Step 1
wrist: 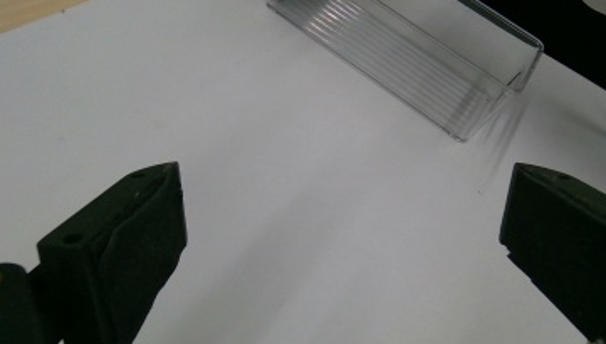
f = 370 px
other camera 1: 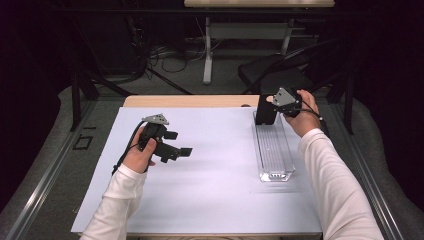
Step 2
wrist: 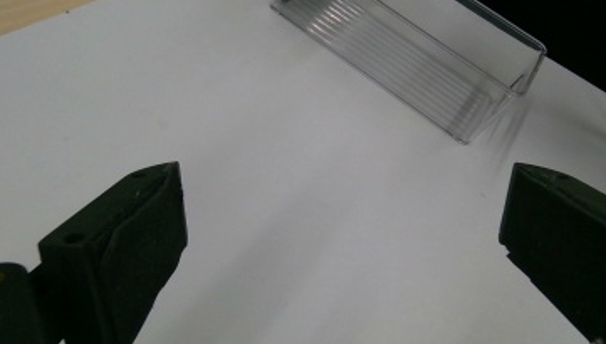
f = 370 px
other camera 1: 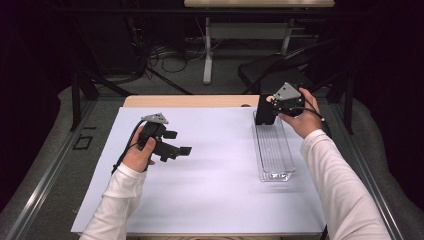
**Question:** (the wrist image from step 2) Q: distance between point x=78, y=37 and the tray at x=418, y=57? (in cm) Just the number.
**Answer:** 32.6

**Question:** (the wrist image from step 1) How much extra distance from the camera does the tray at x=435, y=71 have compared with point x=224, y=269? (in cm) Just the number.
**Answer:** 15.6

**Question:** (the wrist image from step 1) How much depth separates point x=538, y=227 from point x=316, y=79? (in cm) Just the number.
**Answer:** 26.7

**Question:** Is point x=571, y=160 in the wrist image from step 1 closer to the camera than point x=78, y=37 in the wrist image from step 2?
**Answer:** no

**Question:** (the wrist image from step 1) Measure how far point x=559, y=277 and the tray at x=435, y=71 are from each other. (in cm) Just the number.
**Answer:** 35.5

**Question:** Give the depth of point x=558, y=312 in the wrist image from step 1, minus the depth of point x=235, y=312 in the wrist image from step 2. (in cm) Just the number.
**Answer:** 4.7

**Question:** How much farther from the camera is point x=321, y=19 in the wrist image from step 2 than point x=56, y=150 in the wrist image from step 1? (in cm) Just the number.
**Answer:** 14.1

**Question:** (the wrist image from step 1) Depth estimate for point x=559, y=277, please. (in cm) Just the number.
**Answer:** 7.5

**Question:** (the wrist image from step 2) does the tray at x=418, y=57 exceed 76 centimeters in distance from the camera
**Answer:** no

